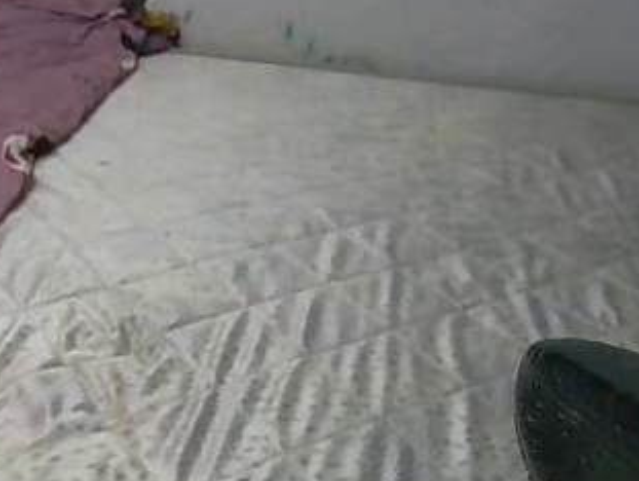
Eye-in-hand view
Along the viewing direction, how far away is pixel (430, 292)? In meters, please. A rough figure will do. From where the picture was taken, pixel (430, 292) is about 0.89 m away.
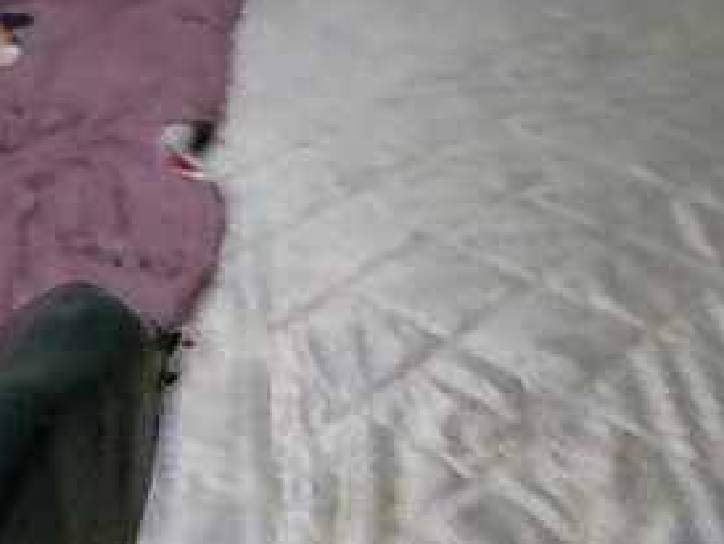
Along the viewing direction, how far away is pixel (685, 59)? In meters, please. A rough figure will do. From where the picture was taken, pixel (685, 59) is about 1.13 m away.
